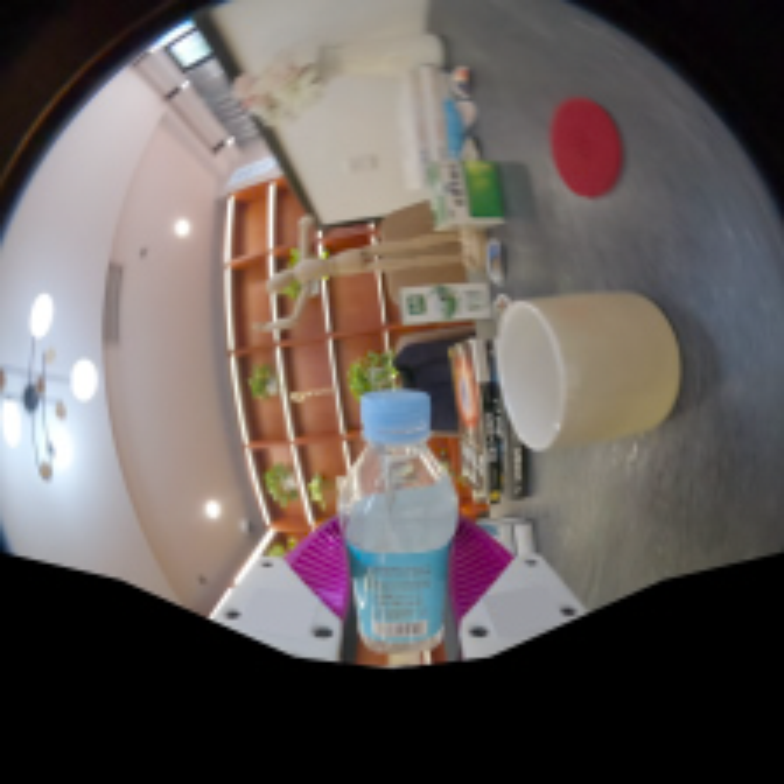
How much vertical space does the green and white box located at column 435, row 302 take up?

As it sits, the green and white box located at column 435, row 302 is 12.4 cm tall.

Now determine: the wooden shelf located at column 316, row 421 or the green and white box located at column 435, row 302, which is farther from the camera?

Of the wooden shelf located at column 316, row 421 and the green and white box located at column 435, row 302, the one sitting further away is the wooden shelf.

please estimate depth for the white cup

The camera depth at the white cup is 11.0 cm.

